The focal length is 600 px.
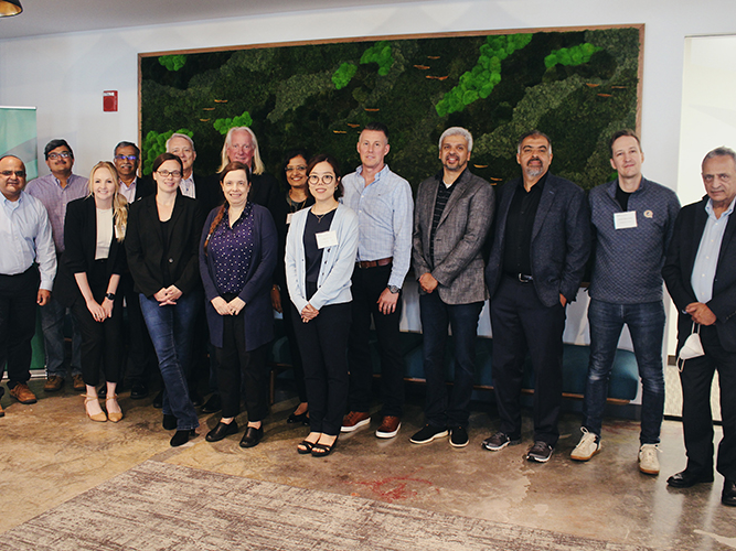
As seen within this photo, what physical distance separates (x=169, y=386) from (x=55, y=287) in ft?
3.80

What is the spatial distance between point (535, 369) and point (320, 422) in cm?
129

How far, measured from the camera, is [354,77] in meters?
4.71

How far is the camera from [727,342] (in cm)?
287

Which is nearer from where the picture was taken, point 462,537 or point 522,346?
point 462,537

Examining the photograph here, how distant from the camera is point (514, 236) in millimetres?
3413

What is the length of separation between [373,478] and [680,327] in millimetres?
1767

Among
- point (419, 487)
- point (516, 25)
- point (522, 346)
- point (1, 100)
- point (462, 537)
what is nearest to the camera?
point (462, 537)

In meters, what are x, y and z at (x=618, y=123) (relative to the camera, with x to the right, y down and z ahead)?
(1.74, -1.05, 4.17)

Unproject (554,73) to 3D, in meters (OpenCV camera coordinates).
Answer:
(1.32, -1.44, 4.25)

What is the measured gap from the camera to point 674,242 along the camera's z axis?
3074mm

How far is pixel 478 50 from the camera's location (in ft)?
14.4

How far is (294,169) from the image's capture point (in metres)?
3.84

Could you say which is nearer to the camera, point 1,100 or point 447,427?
point 447,427

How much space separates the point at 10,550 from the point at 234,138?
2.72 m

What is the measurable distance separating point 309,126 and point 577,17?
214cm

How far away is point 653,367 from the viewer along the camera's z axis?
328 cm

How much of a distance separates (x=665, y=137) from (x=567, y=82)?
0.77m

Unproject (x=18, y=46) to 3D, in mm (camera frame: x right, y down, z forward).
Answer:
(-3376, -2210, 5738)

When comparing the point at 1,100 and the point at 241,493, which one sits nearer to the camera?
the point at 241,493

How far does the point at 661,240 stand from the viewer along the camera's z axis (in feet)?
10.6

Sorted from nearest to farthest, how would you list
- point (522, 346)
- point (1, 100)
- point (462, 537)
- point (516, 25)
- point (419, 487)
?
point (462, 537)
point (419, 487)
point (522, 346)
point (516, 25)
point (1, 100)

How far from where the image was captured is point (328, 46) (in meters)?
4.76
